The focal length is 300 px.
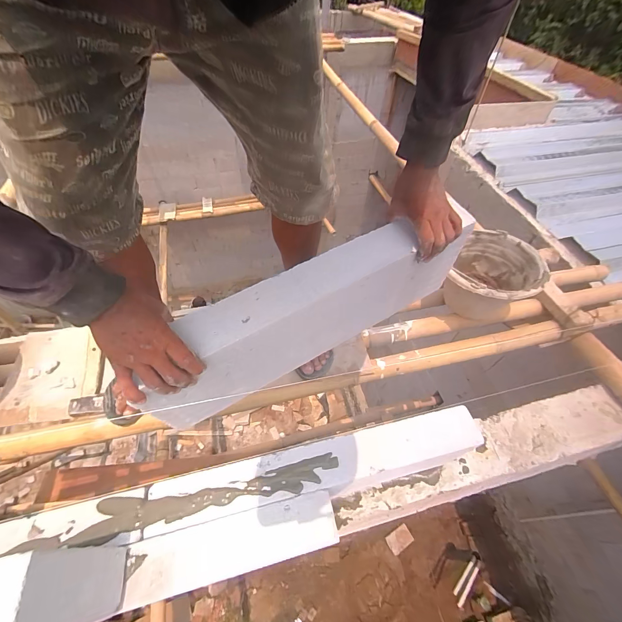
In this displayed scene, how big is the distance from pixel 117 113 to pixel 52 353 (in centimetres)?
64.9

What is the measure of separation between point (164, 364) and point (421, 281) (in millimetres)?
483

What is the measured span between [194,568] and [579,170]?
9.118 ft

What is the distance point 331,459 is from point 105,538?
357 millimetres

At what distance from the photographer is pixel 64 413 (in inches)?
26.47

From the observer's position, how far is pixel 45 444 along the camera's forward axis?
0.647m

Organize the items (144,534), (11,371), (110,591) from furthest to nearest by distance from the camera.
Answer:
(11,371) → (144,534) → (110,591)

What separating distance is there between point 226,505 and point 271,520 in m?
0.077

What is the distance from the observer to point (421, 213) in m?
0.453

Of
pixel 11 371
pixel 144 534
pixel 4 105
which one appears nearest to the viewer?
pixel 4 105

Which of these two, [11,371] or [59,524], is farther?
[11,371]

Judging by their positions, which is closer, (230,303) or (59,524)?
(230,303)

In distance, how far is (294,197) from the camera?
489mm

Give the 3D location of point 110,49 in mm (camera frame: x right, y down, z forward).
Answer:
(-224, -292, 332)

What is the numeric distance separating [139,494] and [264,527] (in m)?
0.213

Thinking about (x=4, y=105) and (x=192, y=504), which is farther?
(x=192, y=504)

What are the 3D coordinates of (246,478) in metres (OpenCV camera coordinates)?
(-0.109, 0.284, 0.503)

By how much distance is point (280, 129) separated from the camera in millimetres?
407

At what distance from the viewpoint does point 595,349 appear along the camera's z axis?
36.09 inches

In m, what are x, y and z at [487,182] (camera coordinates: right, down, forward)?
(0.911, -0.664, 1.531)

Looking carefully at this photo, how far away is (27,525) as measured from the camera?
45.8 cm

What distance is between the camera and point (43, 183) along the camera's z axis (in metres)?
0.359

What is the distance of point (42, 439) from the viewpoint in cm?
64.7
